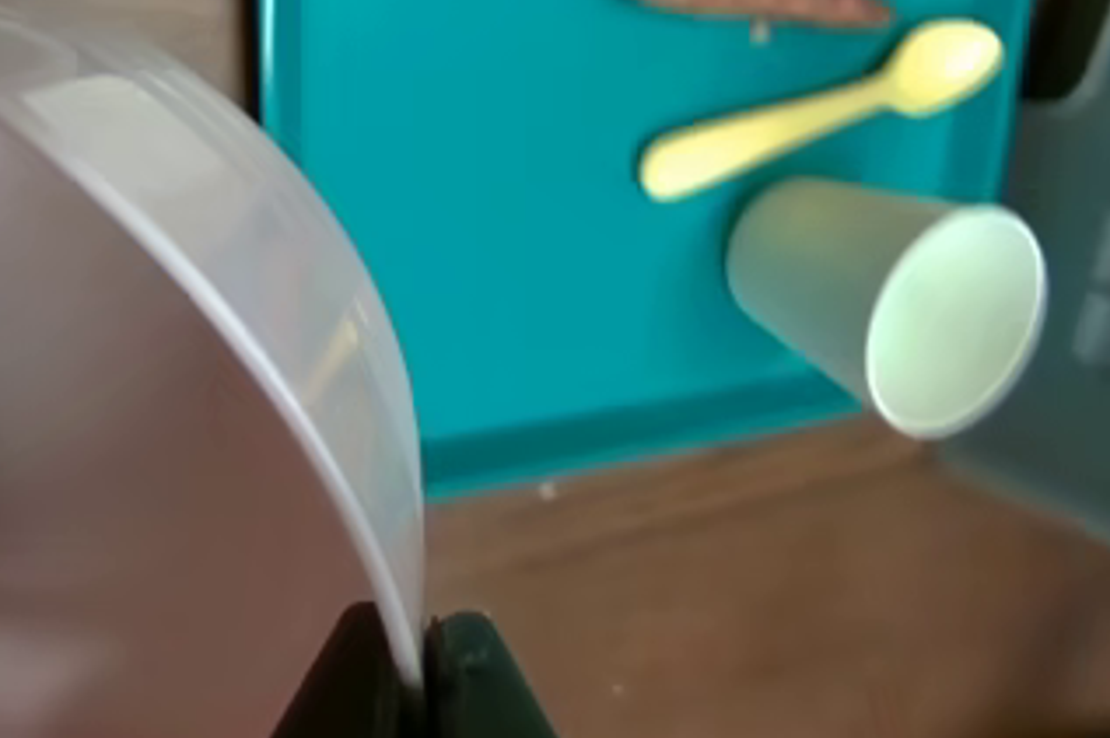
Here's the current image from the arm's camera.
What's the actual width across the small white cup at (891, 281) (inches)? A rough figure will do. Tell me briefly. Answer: In reality, the small white cup at (891, 281) is 3 inches wide.
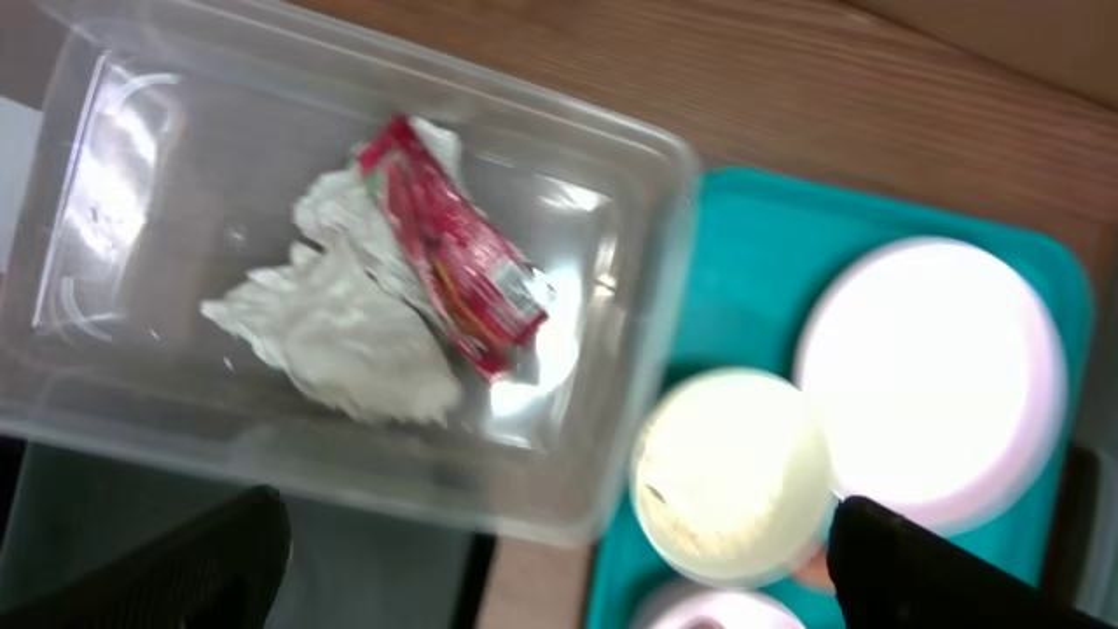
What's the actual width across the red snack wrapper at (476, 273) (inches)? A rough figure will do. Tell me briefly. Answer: In reality, the red snack wrapper at (476, 273) is 2 inches wide.
